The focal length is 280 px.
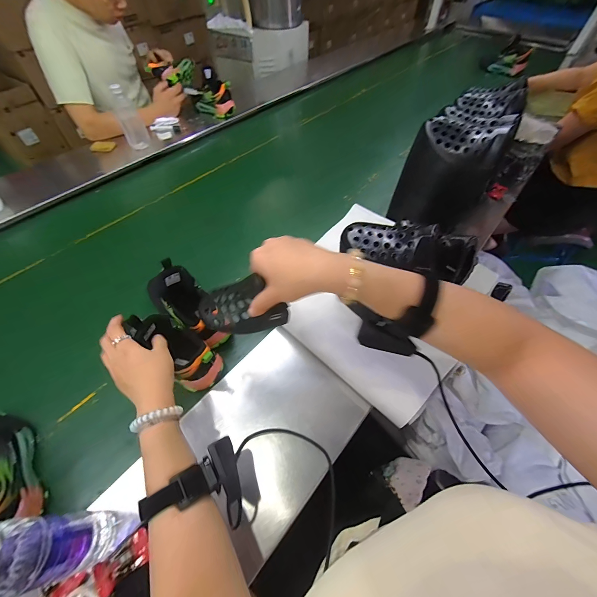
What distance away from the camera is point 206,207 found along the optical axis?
1087 millimetres

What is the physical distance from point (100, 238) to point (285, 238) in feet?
2.758

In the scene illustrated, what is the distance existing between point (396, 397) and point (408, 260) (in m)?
0.226

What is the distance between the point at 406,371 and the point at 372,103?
162.9 centimetres

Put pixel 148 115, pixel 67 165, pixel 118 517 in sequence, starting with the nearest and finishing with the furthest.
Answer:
1. pixel 118 517
2. pixel 148 115
3. pixel 67 165

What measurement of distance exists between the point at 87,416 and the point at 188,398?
0.177 m

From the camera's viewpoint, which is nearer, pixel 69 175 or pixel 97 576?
pixel 97 576

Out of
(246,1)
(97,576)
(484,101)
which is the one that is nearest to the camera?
(97,576)

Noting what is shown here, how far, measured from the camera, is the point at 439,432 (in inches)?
23.28

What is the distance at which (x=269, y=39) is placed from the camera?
1195mm

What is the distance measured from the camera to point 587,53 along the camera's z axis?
1.316m

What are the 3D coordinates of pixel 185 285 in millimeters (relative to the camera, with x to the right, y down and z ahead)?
(-214, -24, 528)

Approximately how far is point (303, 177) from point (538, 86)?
34.13 inches

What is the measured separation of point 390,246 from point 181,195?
0.896 metres

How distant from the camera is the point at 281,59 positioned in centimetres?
127.0

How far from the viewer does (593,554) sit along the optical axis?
165 mm

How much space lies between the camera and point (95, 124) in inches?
35.37

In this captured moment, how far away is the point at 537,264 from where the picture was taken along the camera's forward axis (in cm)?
107.7

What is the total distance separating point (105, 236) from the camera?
35.18 inches

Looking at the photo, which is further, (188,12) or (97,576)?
(188,12)

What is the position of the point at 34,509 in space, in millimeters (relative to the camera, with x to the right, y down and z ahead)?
(-371, 296, 393)

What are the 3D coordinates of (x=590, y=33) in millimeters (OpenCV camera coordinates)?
(1326, -1204, 1269)
